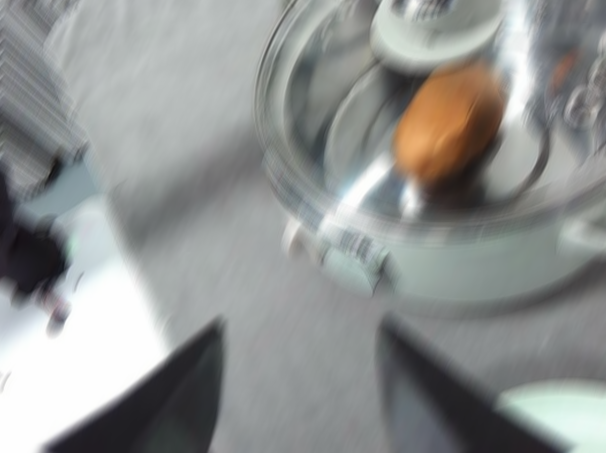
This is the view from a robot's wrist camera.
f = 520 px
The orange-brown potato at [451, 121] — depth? 333 millimeters or so.
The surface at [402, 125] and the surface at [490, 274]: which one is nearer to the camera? The surface at [490, 274], by the look of it.
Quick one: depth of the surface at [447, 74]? Looks like 352 millimeters.
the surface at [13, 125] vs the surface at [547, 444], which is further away The more distant is the surface at [13, 125].
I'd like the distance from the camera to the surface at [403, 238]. I'd estimate 279 millimeters.
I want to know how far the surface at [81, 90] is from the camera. Roughly 621 millimeters.
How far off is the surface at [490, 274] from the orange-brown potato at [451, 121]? Roughly 101 millimeters.
